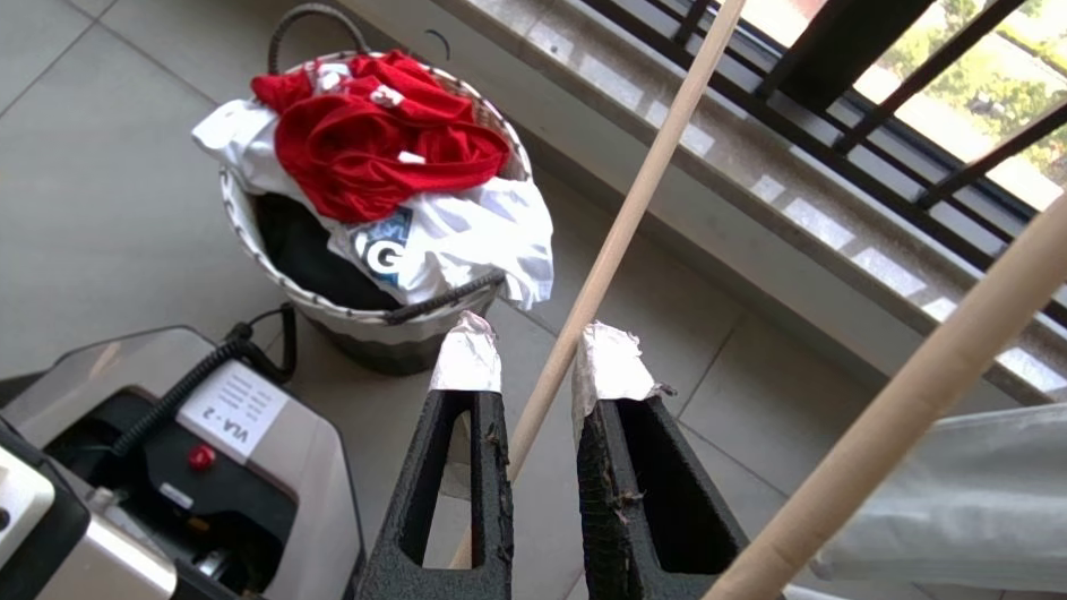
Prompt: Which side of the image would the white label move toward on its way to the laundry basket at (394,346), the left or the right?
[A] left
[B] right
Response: B

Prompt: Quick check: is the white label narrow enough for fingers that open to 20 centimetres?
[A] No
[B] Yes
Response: B

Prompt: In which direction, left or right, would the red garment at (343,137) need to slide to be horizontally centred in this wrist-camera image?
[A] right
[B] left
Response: A

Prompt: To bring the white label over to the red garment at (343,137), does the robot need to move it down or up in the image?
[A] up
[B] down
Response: A

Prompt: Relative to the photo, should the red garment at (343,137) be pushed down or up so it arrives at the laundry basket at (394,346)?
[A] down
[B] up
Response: A

